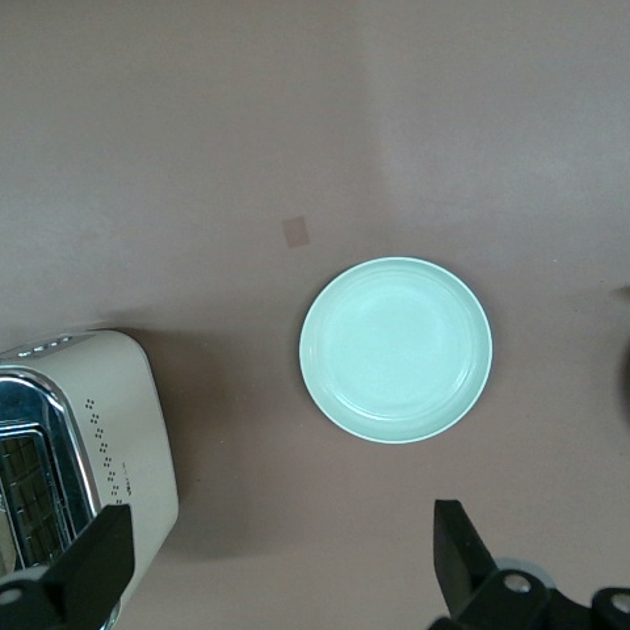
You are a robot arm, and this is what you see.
Seen from the wrist camera, is moving the toaster toward the mint-green plate at 395,335 a move to the right or to the left?
right
Considering only width, is the mint-green plate at 395,335 too wide to pass between fingers opened to 0.09m?
yes
